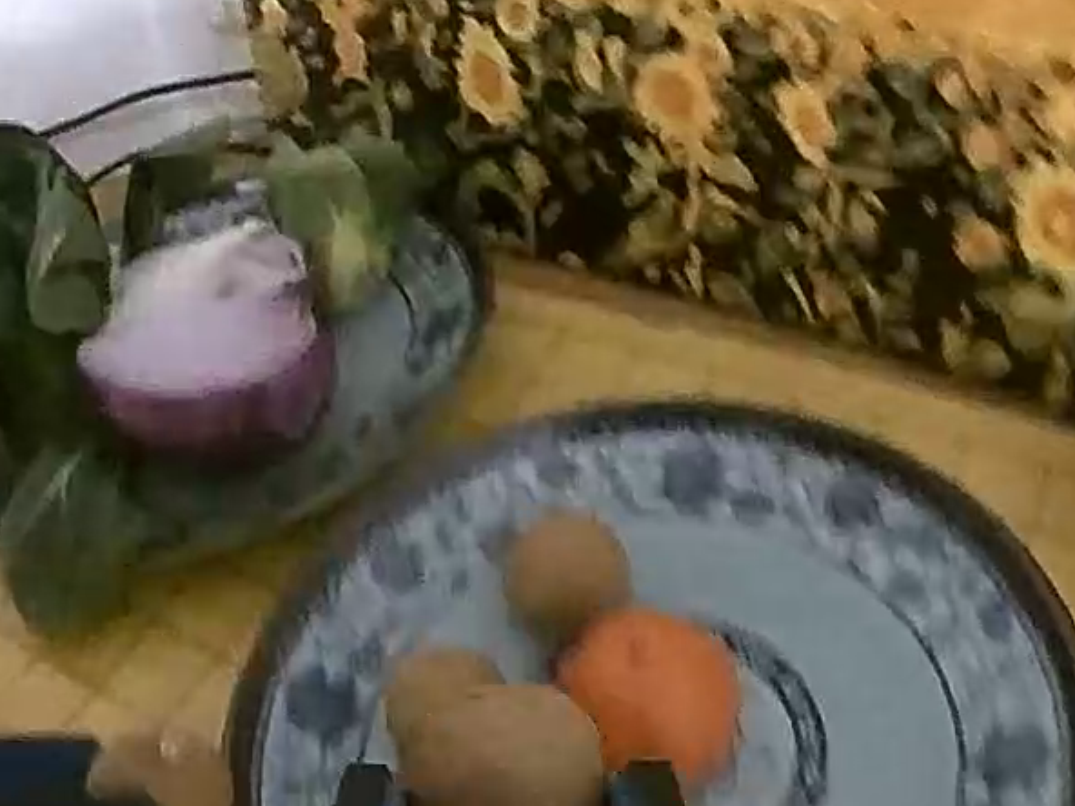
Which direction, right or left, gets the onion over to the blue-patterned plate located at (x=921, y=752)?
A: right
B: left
A
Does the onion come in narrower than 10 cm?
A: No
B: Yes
B
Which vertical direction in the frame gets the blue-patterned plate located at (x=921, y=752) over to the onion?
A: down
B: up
B
